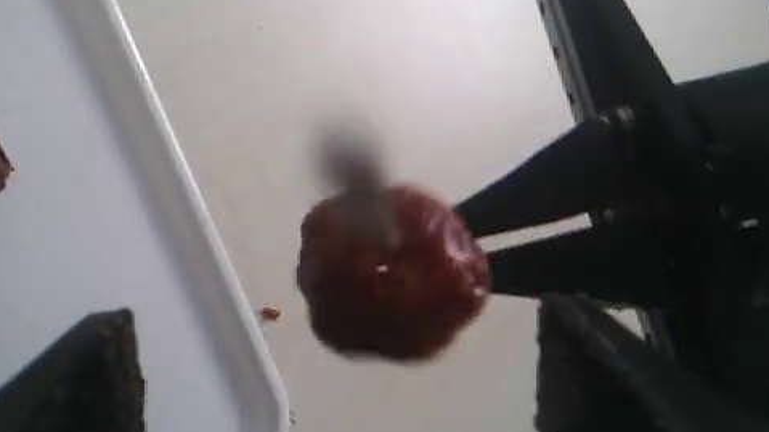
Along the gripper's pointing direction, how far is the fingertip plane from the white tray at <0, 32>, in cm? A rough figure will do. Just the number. 18
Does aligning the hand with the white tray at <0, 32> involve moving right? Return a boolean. false
